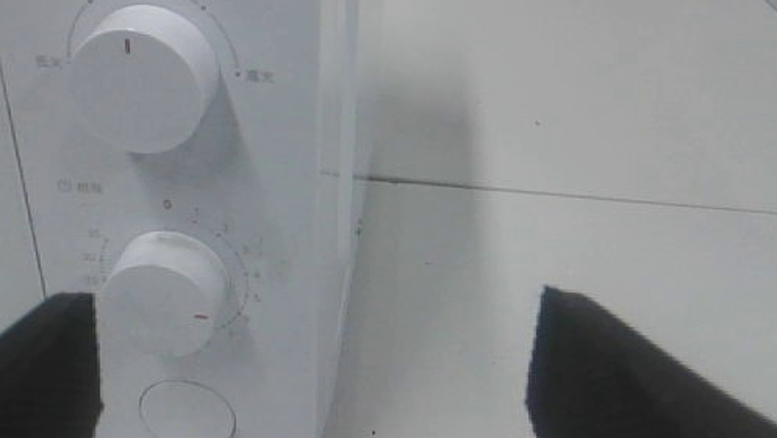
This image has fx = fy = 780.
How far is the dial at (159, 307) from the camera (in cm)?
25.2
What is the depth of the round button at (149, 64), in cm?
21.5
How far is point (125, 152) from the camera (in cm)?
23.4
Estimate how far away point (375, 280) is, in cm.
43.0
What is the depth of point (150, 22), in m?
0.203
